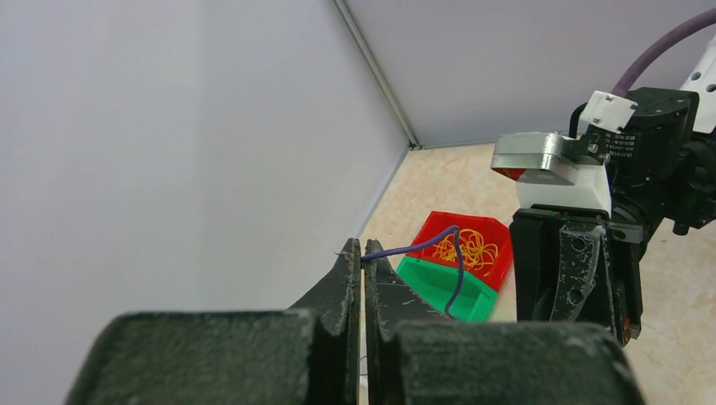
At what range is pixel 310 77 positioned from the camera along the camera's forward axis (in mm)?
862

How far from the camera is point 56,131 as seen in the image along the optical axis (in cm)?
51.4

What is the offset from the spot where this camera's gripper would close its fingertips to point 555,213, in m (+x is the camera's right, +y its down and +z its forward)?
(0.127, -0.012, 0.091)

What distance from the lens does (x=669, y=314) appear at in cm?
50.2

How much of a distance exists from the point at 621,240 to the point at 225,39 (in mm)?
728

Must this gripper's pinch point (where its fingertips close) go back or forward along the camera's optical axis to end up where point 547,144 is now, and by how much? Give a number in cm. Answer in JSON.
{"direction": "forward", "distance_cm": 6.5}

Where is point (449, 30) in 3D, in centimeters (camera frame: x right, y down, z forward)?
(20.0, -40.1, 84.6)

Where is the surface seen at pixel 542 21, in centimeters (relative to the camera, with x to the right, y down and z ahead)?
(36.6, -37.1, 74.0)

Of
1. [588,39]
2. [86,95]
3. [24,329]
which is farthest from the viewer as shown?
[588,39]

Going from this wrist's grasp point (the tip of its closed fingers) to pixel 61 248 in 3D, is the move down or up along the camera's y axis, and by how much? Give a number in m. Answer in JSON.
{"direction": "down", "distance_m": 0.047}

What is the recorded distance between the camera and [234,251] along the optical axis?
72.0cm

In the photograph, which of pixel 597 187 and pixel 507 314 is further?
pixel 507 314

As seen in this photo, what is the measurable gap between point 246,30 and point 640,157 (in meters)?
0.723

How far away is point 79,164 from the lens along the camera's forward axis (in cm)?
53.4

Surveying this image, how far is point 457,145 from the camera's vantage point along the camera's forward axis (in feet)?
3.357

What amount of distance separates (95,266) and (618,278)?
0.658 m

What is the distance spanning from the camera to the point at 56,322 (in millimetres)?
33

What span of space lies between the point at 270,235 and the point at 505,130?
0.670 m

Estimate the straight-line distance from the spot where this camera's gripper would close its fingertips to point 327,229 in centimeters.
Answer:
76.4

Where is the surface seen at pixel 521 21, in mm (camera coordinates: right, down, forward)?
(330, -380, 758)

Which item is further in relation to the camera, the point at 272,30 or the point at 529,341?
the point at 272,30

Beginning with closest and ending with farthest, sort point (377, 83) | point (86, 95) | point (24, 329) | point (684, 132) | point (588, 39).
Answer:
1. point (24, 329)
2. point (684, 132)
3. point (86, 95)
4. point (588, 39)
5. point (377, 83)

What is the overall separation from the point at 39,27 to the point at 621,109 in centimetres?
69.3

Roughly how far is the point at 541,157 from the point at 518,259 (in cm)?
7.7

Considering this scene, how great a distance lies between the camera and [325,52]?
89.6 cm

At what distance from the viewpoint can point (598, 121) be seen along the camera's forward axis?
21.4cm
